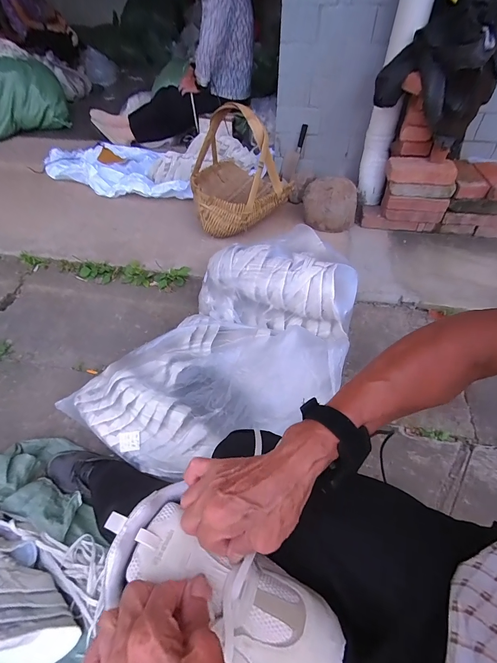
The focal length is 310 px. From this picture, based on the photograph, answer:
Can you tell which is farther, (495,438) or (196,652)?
(495,438)

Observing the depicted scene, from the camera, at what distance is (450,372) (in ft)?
0.98

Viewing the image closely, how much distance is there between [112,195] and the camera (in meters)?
1.59

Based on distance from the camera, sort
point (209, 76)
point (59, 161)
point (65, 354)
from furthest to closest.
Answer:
point (59, 161)
point (209, 76)
point (65, 354)

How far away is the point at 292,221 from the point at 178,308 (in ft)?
2.60

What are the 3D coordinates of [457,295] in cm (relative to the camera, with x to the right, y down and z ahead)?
(75.5, -13.1, 112.7)

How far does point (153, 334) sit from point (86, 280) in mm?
416

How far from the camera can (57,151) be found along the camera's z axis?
1811 millimetres

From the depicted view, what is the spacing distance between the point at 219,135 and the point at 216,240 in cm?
73.4

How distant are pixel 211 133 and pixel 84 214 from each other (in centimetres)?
83.2

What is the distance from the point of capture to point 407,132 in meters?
1.18

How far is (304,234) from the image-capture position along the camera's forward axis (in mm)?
957

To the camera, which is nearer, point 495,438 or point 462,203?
point 495,438

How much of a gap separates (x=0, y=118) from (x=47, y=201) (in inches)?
35.61

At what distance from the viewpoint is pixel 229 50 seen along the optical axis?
152.5 centimetres

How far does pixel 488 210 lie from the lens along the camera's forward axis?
1.27 meters

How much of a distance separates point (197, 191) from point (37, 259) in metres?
0.73

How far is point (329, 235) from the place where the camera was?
138.0cm

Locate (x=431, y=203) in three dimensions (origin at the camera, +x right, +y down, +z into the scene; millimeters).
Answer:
(753, -530, 1286)

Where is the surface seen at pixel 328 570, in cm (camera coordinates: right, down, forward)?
(8.8, 26.2, 34.2)

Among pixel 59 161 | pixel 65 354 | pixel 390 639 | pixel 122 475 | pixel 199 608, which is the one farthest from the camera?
pixel 59 161

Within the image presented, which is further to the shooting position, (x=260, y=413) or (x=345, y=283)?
(x=345, y=283)

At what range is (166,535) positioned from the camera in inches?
12.04
